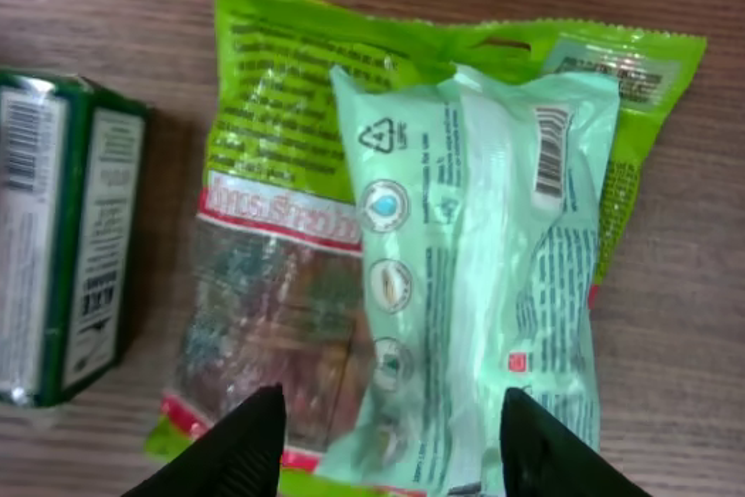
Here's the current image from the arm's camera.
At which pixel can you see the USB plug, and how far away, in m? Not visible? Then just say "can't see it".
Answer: can't see it
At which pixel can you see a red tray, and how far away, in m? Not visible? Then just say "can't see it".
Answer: can't see it
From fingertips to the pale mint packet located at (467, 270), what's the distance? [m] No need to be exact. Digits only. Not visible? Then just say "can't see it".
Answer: 0.04
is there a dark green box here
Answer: yes
